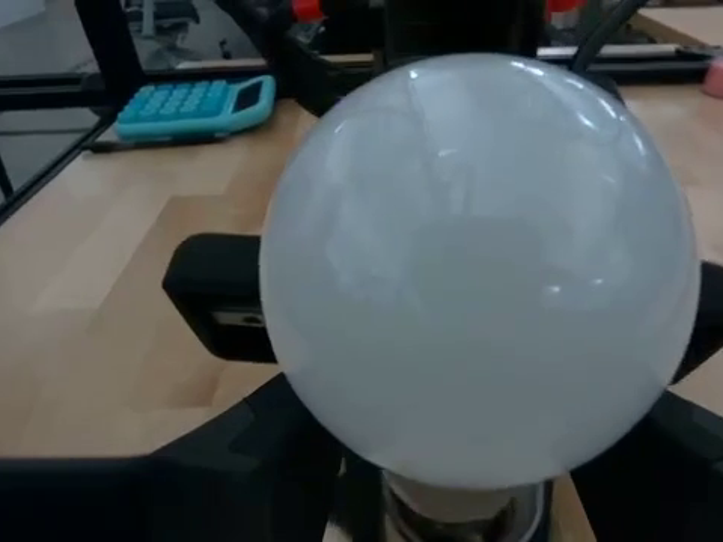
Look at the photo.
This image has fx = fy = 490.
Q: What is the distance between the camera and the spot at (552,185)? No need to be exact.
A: 0.06m.
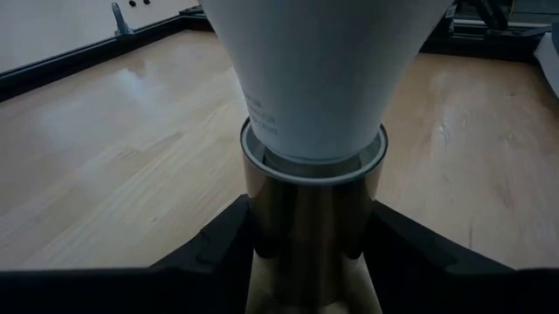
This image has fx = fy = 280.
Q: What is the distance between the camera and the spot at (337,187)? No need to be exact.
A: 0.07m.
